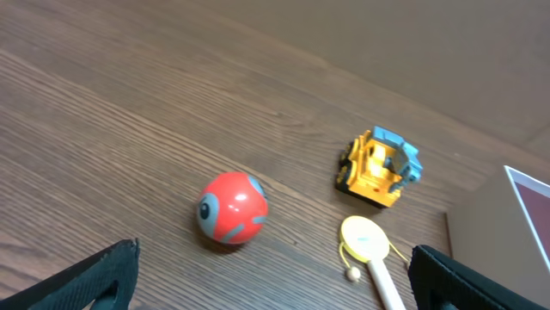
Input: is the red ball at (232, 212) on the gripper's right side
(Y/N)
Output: N
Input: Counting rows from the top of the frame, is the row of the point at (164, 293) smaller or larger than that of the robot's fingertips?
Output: The row number is larger for the point at (164, 293).
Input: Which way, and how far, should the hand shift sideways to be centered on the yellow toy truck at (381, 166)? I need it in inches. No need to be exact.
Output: 4 in right.
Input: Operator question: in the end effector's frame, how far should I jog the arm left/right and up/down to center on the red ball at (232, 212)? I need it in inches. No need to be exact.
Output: To center the red ball at (232, 212) on the tool axis, the gripper moves 1 in left and 2 in down.
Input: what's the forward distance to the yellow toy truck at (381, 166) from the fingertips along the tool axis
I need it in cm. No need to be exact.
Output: The yellow toy truck at (381, 166) is 19 cm ahead.
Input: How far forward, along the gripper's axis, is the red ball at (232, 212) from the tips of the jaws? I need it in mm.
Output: Still 98 mm.
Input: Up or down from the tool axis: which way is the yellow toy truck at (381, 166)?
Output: In the tool frame, the vertical direction toward the yellow toy truck at (381, 166) is down.
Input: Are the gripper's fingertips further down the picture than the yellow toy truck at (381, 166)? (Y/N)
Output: Y.
